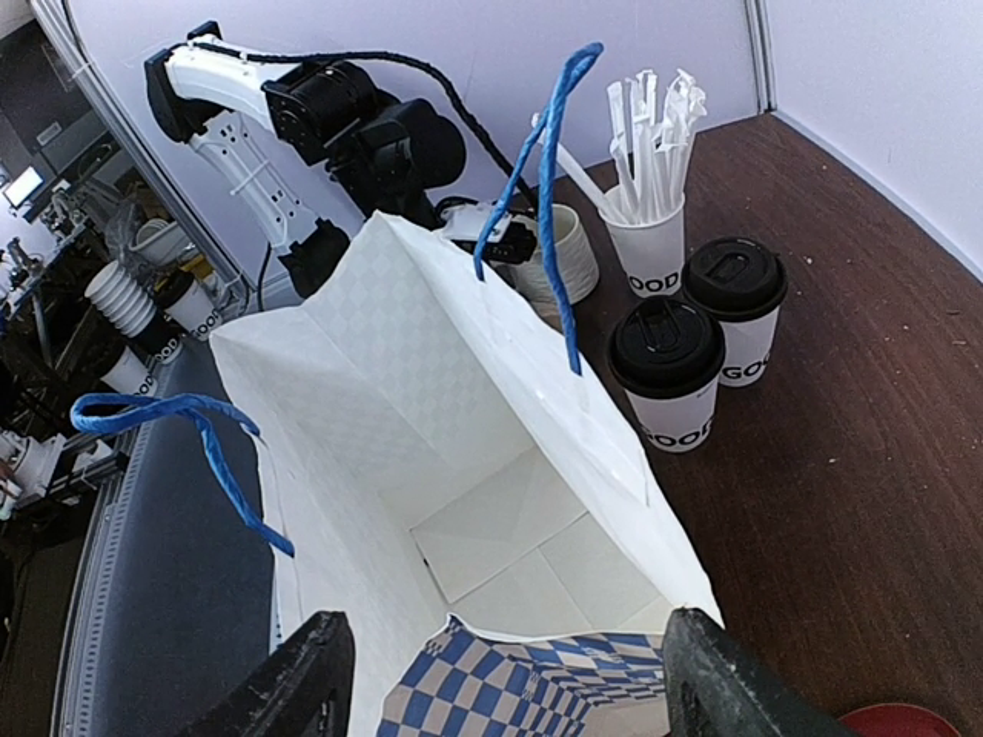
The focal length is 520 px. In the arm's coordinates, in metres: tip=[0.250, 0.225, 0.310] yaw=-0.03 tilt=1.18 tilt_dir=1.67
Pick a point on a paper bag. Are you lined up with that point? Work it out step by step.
Paper bag: pixel (507, 508)
Where the gripper would land if it went straight down: (637, 717)
Gap right in the image ≈ -0.094 m
Gap up in the image ≈ 0.192 m
Image right, in the arm's axes = (cos(yaw), sin(yaw)) = (cos(-0.03), sin(-0.03)) = (1.000, -0.030)
Image up, in the arm's axes = (-sin(yaw), cos(yaw)) = (0.030, 1.000)
Move = gap right × image right + gap up × image up = -0.094 × (1.000, -0.030) + 0.192 × (0.030, 1.000) = (-0.088, 0.195) m
Goal = tip + move = (0.250, 0.225) + (-0.088, 0.195) = (0.162, 0.420) m
Distance to move = √((-0.088)² + 0.195²) = 0.214 m
Lined up (within 0.02 m)? 0.214 ≥ 0.02, so no
